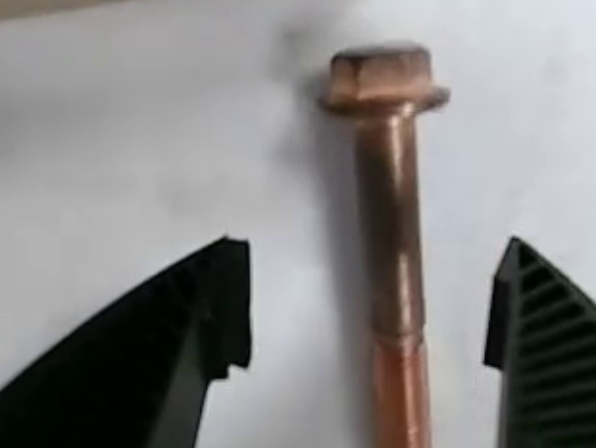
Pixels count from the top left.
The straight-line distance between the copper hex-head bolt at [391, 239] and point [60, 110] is 6 centimetres.
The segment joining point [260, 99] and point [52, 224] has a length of 4 centimetres.
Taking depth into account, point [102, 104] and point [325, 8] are 4 centimetres apart.
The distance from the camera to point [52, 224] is 15 centimetres.
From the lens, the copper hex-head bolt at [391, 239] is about 14 centimetres away.
